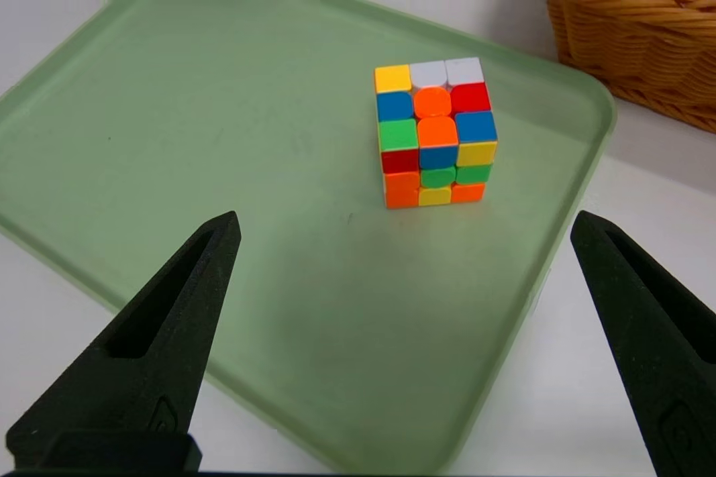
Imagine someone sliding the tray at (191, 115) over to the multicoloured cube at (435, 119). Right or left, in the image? right
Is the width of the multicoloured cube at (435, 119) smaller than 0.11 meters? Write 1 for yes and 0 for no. 1
